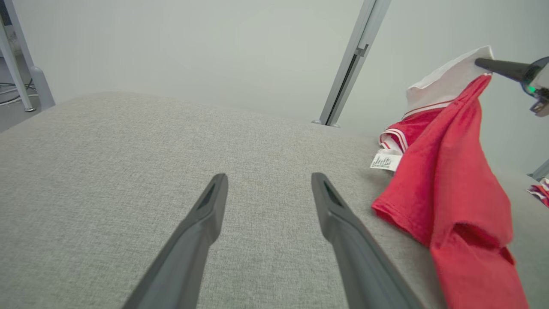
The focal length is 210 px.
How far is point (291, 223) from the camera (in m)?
0.202
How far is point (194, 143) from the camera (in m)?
0.273
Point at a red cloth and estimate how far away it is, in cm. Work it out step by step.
Pixel: (443, 200)
Endpoints: (376, 212), (504, 191)
Size in the image = sqrt((504 - 376)^2 + (212 - 191)^2) = 130 px
True size: about 12.8 cm
Depth = focal length * true size / size in the image = 210 * 12.8 / 130 = 20.7 cm
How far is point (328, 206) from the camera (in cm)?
8.2
